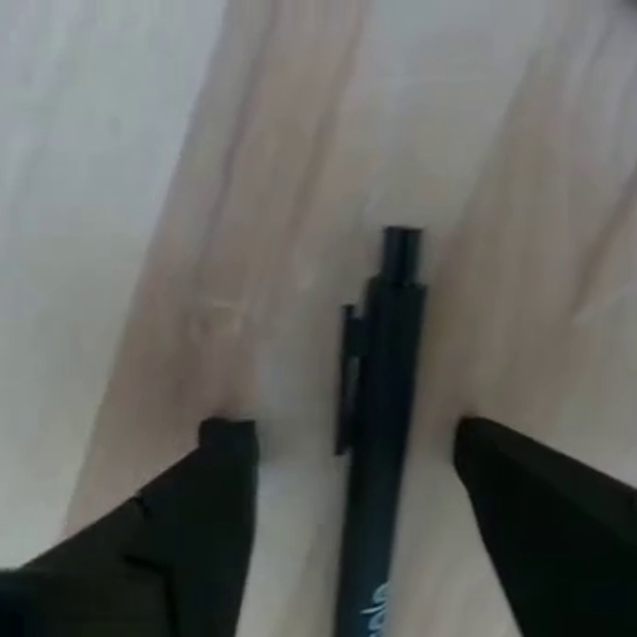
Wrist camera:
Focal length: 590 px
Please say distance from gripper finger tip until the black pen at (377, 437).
roughly 1.3 inches

